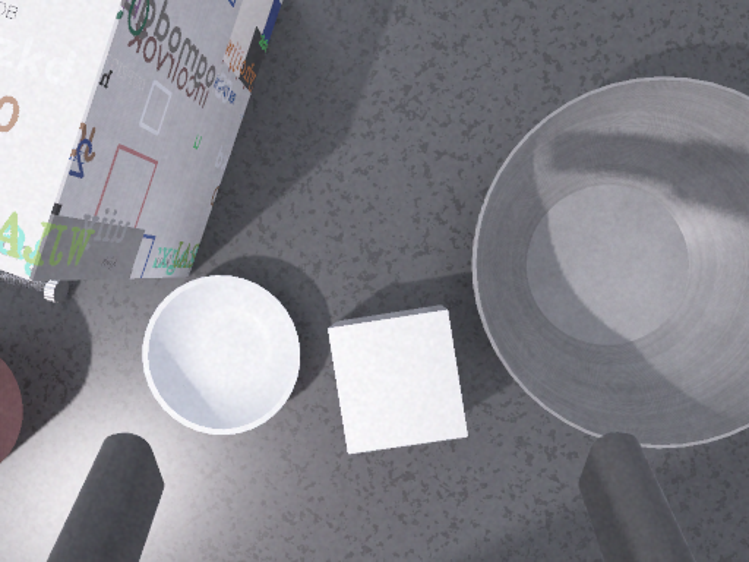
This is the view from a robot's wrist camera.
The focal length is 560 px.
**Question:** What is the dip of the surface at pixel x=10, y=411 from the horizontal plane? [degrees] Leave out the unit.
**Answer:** 90

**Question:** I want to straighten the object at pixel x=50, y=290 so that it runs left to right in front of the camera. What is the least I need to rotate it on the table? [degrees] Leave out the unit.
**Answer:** 13

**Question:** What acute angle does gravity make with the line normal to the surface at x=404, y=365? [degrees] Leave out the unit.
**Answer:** 0

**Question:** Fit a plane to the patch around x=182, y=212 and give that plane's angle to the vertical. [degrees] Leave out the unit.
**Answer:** 0

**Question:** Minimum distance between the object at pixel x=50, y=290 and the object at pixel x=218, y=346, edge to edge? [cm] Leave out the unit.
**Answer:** 6

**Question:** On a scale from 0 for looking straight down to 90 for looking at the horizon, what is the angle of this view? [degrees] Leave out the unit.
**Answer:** 3

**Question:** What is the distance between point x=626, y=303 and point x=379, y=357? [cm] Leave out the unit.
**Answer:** 14

